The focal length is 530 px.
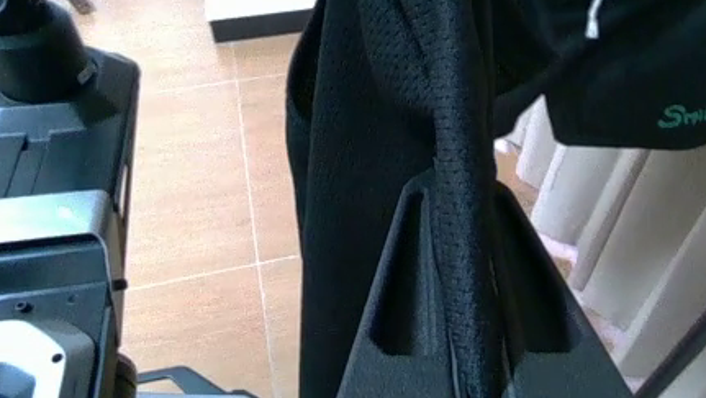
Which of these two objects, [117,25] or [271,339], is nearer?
[271,339]

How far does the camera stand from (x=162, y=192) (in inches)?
60.62

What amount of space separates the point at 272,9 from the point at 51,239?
1755 mm

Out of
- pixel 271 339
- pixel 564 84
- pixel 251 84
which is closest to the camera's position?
pixel 564 84

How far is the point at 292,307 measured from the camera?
1.290 m

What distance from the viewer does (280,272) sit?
1.356 metres

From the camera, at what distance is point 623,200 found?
1.049 meters

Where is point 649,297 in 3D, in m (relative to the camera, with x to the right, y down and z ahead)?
(0.615, 0.204, 1.019)

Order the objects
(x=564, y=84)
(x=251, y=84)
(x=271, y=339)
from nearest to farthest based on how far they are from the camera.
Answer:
(x=564, y=84) < (x=271, y=339) < (x=251, y=84)

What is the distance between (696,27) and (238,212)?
3.901 feet

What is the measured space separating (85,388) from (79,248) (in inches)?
4.82

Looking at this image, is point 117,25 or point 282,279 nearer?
point 282,279

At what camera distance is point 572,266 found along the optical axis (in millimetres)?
1290

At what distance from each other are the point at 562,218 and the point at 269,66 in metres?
1.192

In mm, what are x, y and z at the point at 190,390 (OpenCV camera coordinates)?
(-276, 332, 935)

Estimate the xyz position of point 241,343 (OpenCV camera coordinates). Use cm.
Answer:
(-25.1, 33.2, 123.4)

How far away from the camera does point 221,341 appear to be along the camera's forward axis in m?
1.239

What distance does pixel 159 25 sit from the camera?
6.971ft

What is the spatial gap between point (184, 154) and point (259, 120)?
0.257 meters

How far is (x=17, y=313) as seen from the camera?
0.431 metres

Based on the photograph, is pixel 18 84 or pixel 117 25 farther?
pixel 117 25

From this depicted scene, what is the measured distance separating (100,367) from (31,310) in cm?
8.0

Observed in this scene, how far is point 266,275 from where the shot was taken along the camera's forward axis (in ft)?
4.431
